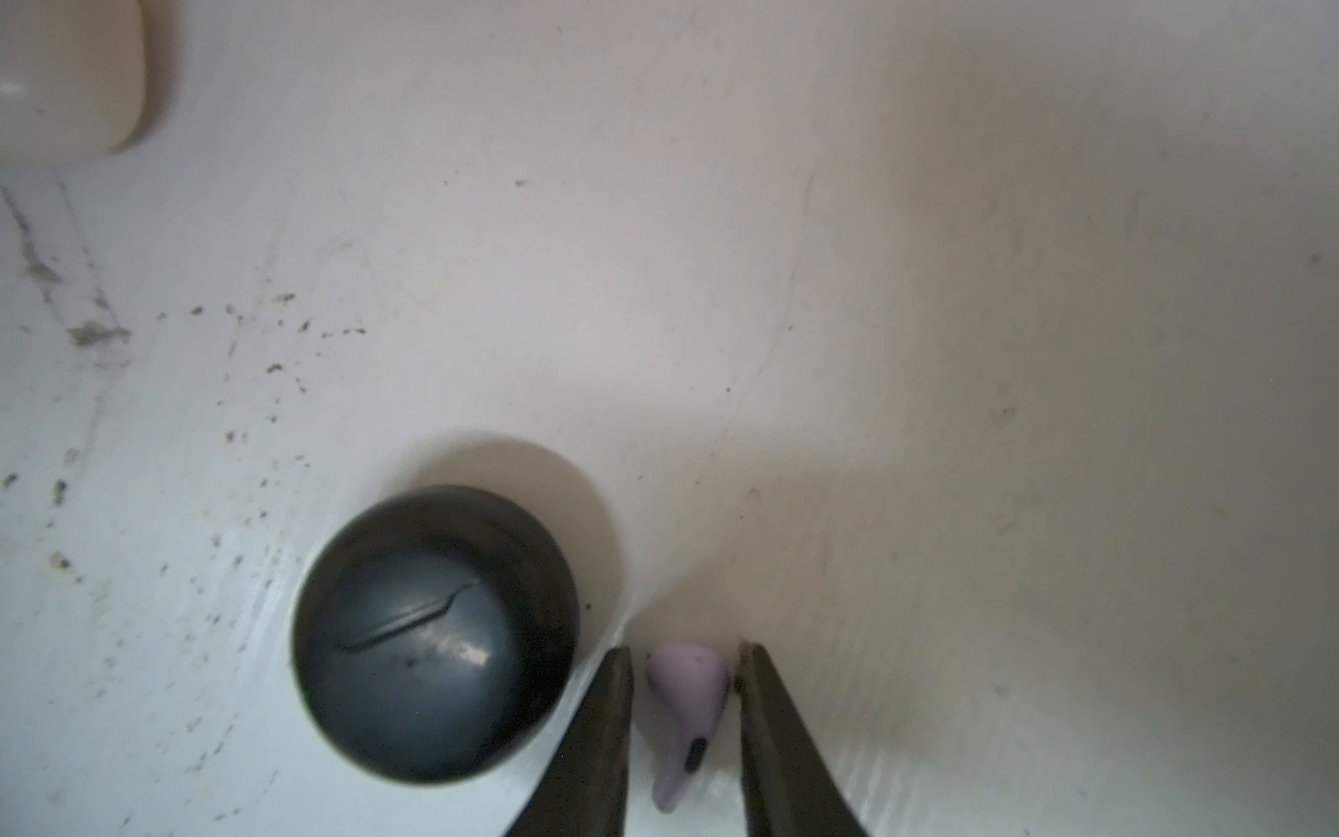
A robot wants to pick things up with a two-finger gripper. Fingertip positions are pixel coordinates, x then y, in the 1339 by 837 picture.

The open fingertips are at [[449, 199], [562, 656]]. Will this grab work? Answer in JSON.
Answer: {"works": false, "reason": "finger_hits_object"}

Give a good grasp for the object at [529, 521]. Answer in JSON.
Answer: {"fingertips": [[326, 478], [590, 751]]}

